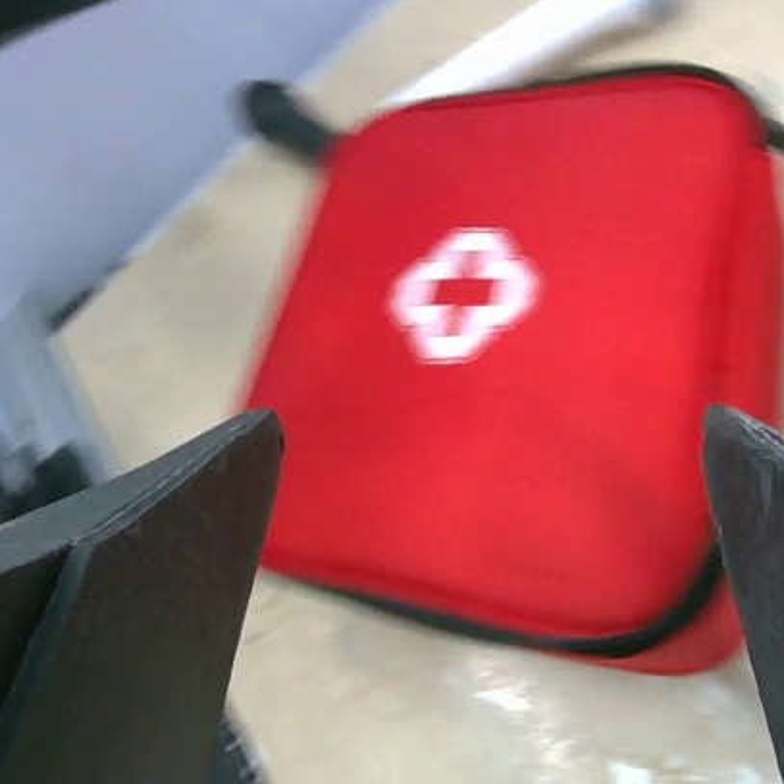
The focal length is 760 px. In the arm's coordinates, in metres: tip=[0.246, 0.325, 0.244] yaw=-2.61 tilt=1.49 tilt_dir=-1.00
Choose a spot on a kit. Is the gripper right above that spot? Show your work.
Kit: at (536, 382)
Going straight down, the gripper lands at: (645, 590)
Error right in the picture ≈ -0.033 m
Error up in the picture ≈ 0.082 m
Picture right, in the arm's axes = (cos(yaw), sin(yaw)) = (cos(-2.61), sin(-2.61)) = (-0.862, -0.507)
Picture up, in the arm's axes = (-sin(yaw), cos(yaw)) = (0.507, -0.862)
Move = error right × picture right + error up × picture up = -0.033 × (-0.862, -0.507) + 0.082 × (0.507, -0.862) = (0.070, -0.054) m
New position = tip + move = (0.246, 0.325) + (0.070, -0.054) = (0.316, 0.271) m
Length of the move = √(0.070² + (-0.054)²) = 0.088 m
Lined up (within 0.02 m)? 0.088 ≥ 0.02, so no
